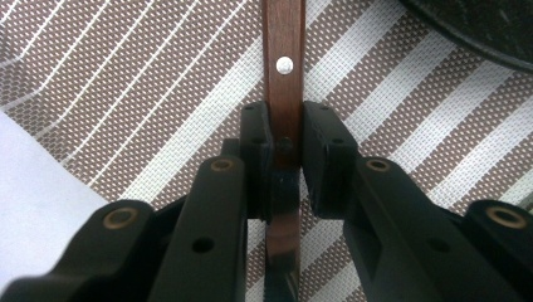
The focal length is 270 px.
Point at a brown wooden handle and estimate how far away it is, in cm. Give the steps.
Position in the image: (287, 92)
Edge pixels: (265, 84), (302, 84)
Size in pixels = 302 − 265 = 37 px
Actual size ≈ 1.2 cm
Distance from the camera = focal length × actual size / size in pixels = 270 × 1.2 / 37 = 8.8 cm
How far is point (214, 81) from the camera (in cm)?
10.1
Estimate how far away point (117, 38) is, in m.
0.099
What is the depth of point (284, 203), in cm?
9.6
